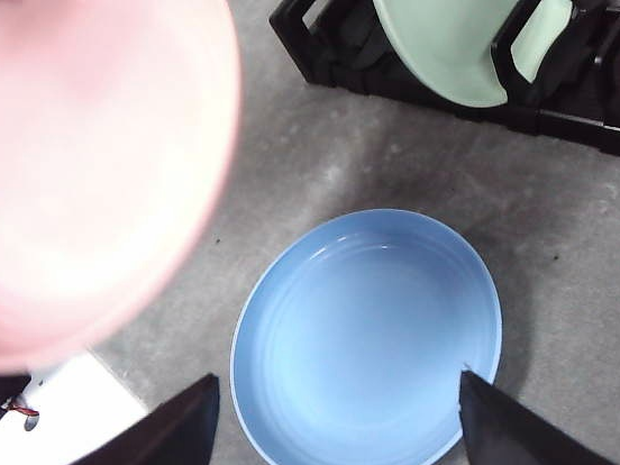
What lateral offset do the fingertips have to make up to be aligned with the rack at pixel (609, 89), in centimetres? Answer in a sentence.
Measured sideways from the fingers, the position of the rack at pixel (609, 89) is 17 cm right.

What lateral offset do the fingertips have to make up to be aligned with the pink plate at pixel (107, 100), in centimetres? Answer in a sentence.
Measured sideways from the fingers, the position of the pink plate at pixel (107, 100) is 11 cm left.

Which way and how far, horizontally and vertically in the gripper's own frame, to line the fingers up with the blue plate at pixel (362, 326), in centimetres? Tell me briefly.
You'd move 2 cm right and 10 cm down.

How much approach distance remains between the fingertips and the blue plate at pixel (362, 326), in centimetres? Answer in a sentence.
The gripper's remaining advance to be level with the blue plate at pixel (362, 326) is 22 cm.

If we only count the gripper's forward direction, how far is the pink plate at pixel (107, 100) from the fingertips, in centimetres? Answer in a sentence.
The pink plate at pixel (107, 100) lies ahead of the gripper tips, along the gripper axis, by 15 cm.

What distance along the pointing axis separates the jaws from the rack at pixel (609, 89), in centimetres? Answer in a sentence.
To be level with the rack at pixel (609, 89), the gripper must still advance 24 cm.

